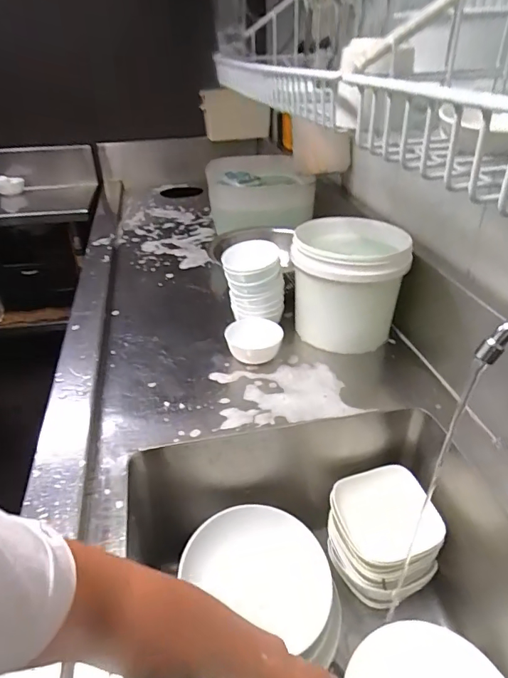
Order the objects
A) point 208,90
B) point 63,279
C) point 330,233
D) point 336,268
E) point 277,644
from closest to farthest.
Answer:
point 277,644
point 336,268
point 330,233
point 208,90
point 63,279

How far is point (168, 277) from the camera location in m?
1.146

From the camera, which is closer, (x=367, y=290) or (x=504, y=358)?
(x=504, y=358)

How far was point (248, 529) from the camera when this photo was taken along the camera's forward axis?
744 mm

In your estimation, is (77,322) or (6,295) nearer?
(77,322)

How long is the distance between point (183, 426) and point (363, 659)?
424 millimetres

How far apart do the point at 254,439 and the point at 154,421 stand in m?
0.165

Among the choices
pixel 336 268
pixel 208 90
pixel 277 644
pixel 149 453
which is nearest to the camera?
pixel 277 644

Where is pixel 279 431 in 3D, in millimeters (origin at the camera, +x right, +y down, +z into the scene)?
(41, 144, 706)

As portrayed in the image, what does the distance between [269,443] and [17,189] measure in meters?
1.607

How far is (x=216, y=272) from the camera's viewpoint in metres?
1.189

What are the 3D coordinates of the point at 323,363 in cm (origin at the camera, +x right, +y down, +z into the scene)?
(12.8, 4.5, 83.4)

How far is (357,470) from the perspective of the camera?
0.788 metres

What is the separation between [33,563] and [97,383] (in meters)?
0.528

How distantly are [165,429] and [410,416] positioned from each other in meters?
0.398

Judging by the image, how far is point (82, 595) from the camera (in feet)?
1.123

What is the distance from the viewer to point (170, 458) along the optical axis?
685 mm

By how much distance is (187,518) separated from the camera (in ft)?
2.519

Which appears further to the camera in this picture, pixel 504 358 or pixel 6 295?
pixel 6 295

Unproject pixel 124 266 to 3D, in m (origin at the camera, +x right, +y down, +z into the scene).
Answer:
(-0.349, -0.196, 1.211)

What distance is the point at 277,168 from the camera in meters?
1.342

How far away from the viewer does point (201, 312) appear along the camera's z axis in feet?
3.636

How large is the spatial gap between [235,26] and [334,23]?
221 mm
